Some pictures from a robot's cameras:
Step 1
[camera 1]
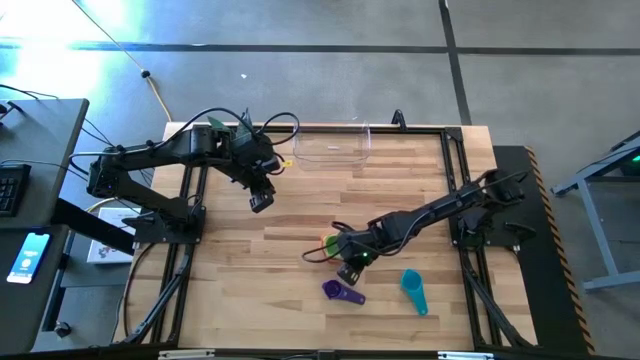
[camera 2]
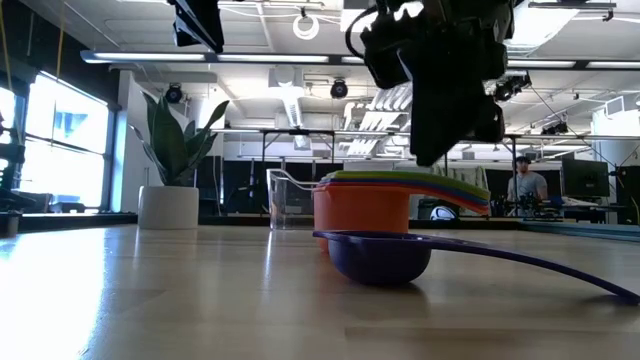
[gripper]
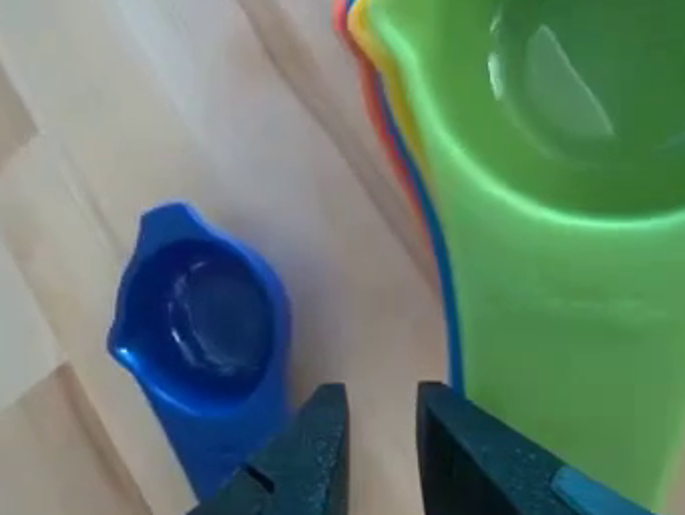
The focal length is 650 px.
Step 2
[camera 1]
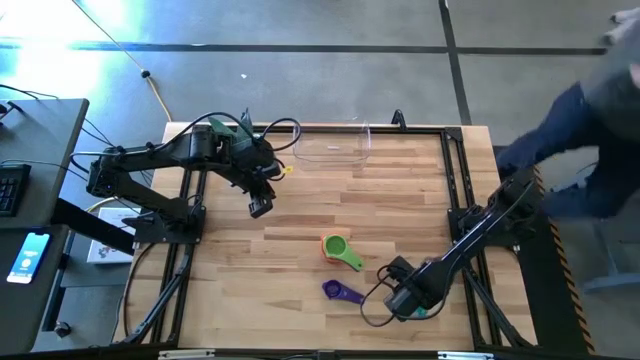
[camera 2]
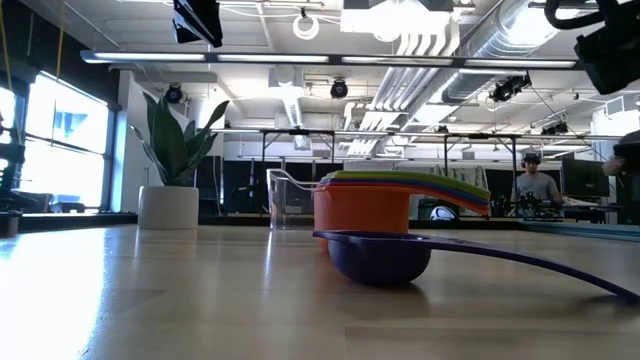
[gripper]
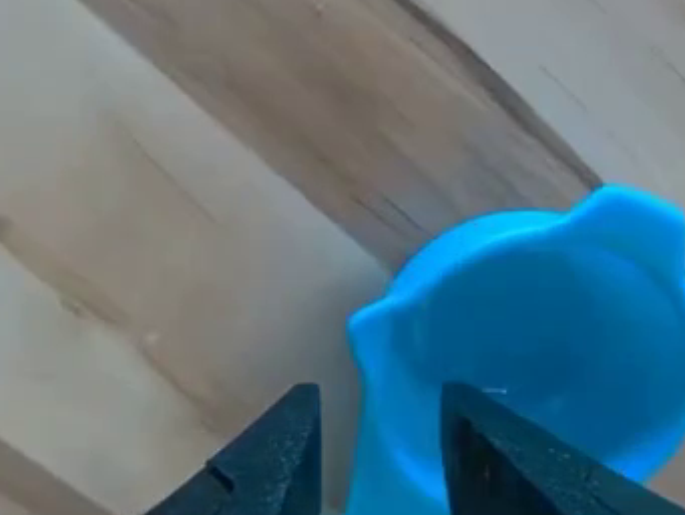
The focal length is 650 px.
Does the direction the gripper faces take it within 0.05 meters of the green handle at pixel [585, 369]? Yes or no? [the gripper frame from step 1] yes
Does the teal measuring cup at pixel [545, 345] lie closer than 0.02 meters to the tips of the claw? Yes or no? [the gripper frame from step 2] no
